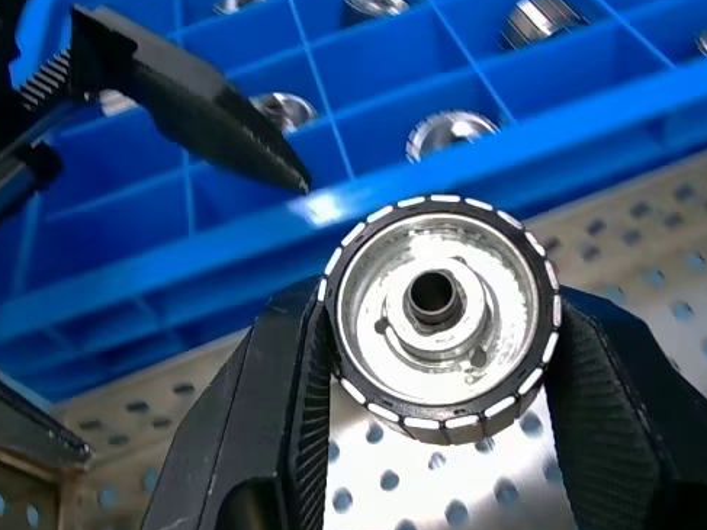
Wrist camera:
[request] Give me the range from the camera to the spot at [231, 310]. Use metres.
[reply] About 0.178 m.
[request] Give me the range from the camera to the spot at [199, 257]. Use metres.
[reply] About 0.162 m.
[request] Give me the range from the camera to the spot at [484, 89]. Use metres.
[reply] About 0.207 m.
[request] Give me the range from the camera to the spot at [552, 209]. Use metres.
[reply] About 0.177 m.
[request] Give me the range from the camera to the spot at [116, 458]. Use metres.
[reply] About 0.195 m.
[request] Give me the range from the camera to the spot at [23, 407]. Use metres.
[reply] About 0.135 m.
